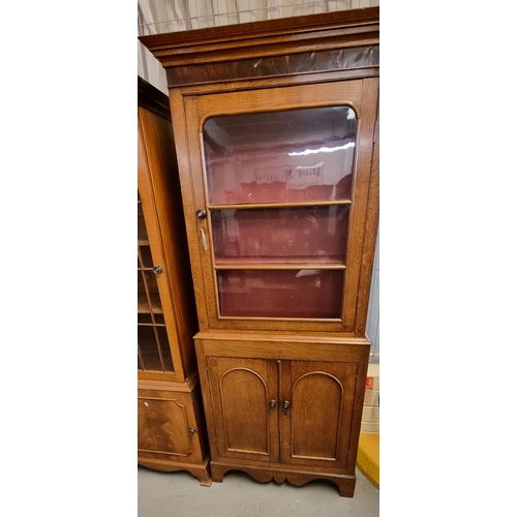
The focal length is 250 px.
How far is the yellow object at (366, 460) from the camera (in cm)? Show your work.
Opposite edges: (376, 434), (376, 488)
Physical size ≈ 26.2 cm
Apparent size = 488 - 434 = 54 px
Depth = focal length * physical size / apparent size = 250 * 26.2 / 54 = 121.3 cm
